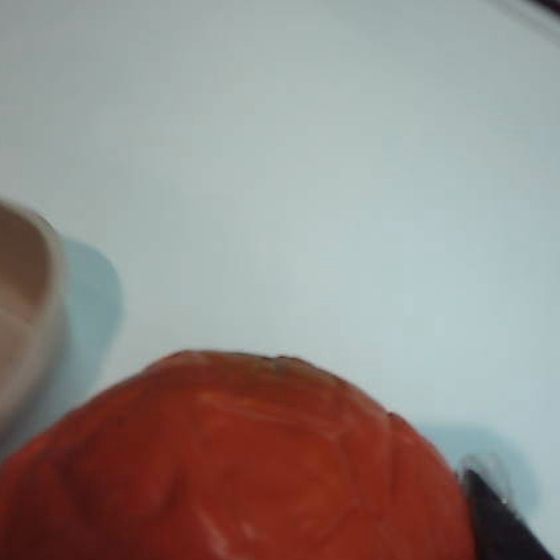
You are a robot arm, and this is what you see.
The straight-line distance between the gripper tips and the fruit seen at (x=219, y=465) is 3.1 centimetres.
